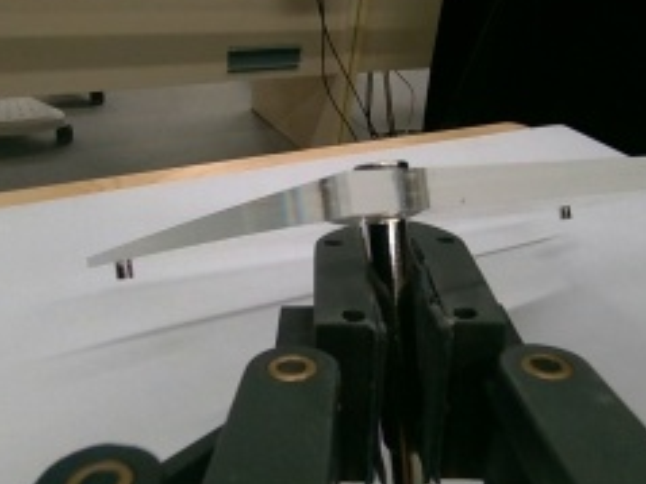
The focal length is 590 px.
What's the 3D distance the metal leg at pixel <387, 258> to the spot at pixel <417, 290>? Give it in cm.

0.9 cm

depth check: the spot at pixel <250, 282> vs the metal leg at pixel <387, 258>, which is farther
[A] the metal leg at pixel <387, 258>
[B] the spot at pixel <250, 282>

B

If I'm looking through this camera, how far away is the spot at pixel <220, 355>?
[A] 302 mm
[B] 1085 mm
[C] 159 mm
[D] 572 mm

A

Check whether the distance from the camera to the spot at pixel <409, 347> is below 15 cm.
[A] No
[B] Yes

B

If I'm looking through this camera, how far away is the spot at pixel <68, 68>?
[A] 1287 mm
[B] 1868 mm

A

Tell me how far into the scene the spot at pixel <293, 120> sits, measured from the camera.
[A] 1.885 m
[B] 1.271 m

A

